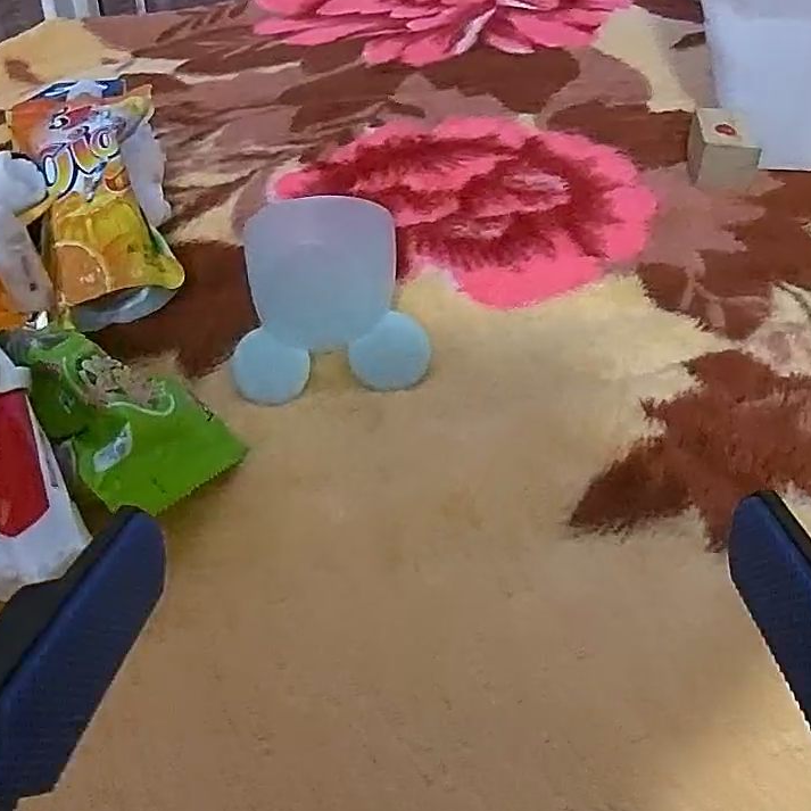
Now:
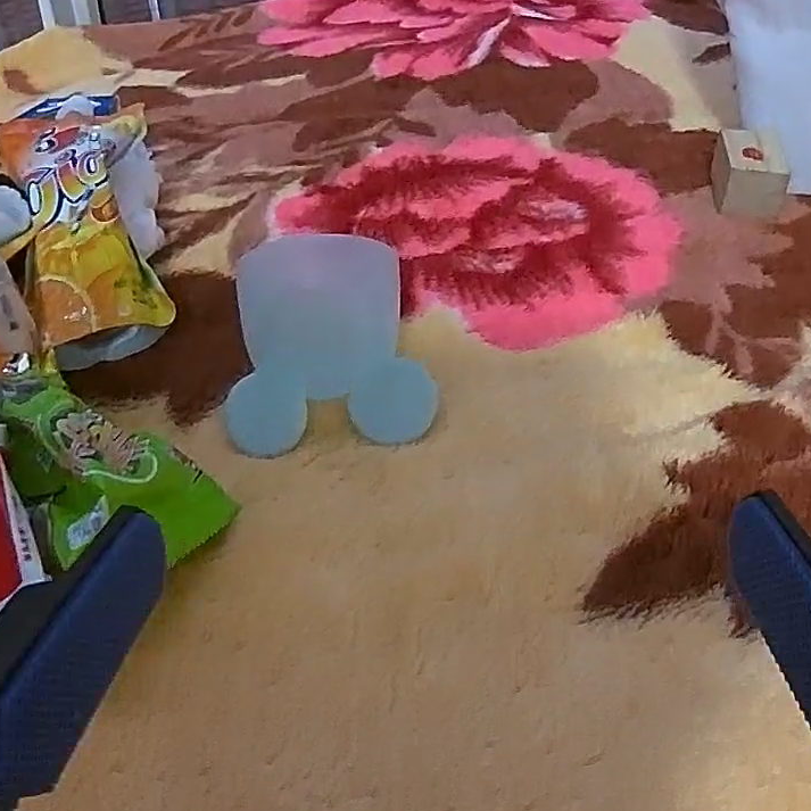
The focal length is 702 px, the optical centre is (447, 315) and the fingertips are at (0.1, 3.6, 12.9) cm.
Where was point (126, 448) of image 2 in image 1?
[145, 388]
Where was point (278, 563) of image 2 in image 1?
[284, 494]
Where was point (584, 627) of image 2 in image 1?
[569, 541]
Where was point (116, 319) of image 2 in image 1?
[129, 280]
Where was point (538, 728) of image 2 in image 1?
[528, 630]
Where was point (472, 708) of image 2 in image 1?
[466, 613]
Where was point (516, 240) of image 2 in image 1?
[503, 210]
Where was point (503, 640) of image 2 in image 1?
[493, 554]
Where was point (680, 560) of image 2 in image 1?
[658, 484]
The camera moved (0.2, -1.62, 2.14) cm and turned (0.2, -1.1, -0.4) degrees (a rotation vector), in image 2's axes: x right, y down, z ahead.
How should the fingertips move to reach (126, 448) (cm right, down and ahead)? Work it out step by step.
Same point in image 1: (145, 388)
Lens distortion: too large to triangulate
Depth by eye ≈ 18.4 cm
Right of the camera ≈ -9.2 cm
Down from the camera ≈ 3.8 cm
From the fingertips = (right, down, depth) − fingertips = (-9.2, 3.8, 18.4) − (0.1, 3.6, 12.9) = (-9.3, 0.2, 5.5) cm
Would the fingertips close on that exact spot? no
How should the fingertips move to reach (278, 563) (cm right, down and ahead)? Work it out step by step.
Same point in image 1: (284, 494)
Lens distortion: too large to triangulate
Depth by eye ≈ 19.9 cm
Right of the camera ≈ -5.2 cm
Down from the camera ≈ 7.5 cm
From the fingertips = (right, down, depth) − fingertips = (-5.2, 7.5, 19.9) − (0.1, 3.6, 12.9) = (-5.3, 3.9, 7.0) cm
Would the fingertips close on that exact spot? no
